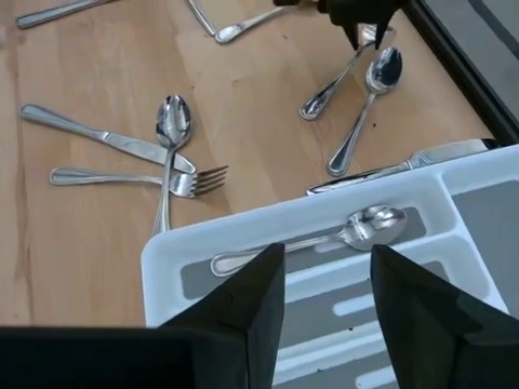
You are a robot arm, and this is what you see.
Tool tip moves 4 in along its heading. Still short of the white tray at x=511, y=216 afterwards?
Yep
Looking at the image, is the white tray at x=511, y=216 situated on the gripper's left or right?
Right
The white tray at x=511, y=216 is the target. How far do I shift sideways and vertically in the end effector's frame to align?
7.9 in right; 3.3 in down
